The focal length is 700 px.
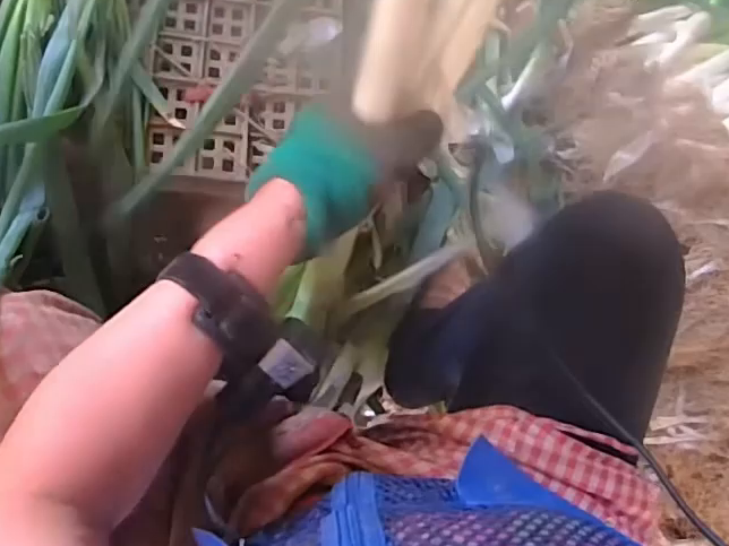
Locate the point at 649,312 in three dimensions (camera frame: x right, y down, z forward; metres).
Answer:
(0.231, 0.036, 0.533)

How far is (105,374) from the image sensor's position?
1.011 ft

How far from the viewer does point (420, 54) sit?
40.7 cm

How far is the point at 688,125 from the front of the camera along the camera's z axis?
89.0 centimetres

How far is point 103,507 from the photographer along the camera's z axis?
0.303m

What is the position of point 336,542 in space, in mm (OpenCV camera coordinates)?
(-10, 112, 274)

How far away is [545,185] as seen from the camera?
104.1cm

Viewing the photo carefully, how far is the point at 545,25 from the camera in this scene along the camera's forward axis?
1.002 m

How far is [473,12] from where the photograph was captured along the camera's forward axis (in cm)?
40.3

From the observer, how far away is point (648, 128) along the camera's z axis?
3.057 feet

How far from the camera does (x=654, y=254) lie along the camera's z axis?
0.532 m
